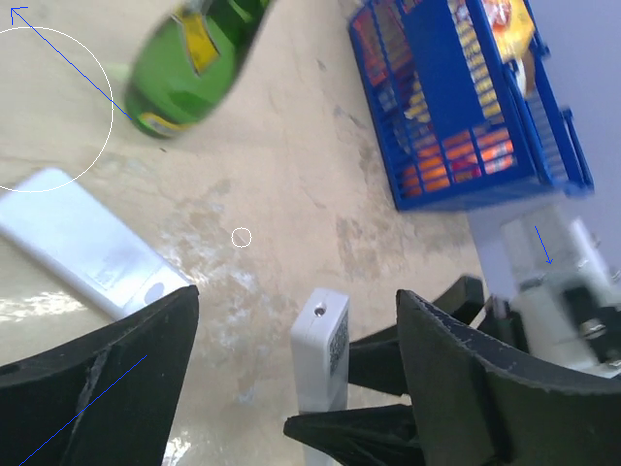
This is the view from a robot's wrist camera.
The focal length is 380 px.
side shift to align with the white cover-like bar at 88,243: left 14.5 cm
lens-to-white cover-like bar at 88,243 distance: 25.2 cm
